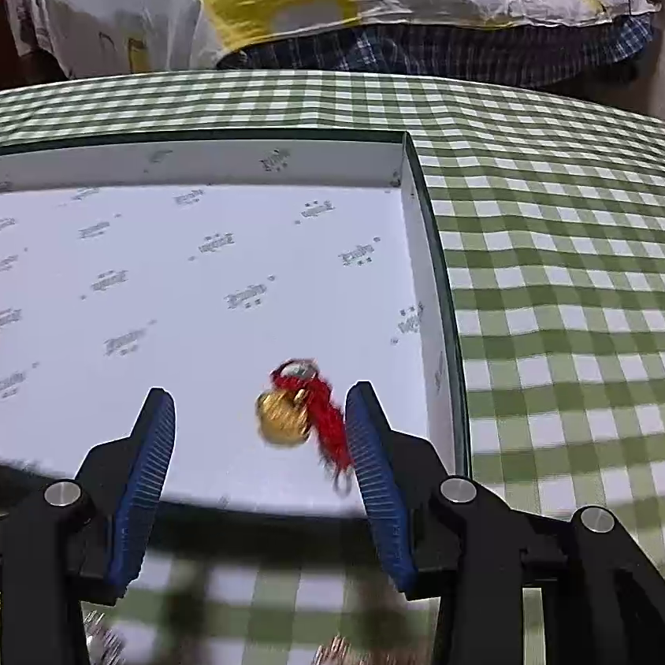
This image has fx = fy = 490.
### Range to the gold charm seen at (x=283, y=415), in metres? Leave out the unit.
0.173

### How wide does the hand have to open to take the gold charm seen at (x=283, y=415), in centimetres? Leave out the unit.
1.8

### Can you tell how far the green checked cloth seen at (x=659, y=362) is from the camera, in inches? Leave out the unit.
6.9

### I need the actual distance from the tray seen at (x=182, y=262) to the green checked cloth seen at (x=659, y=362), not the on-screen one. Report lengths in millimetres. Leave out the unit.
252

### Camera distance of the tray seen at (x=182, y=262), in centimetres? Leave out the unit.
24.8

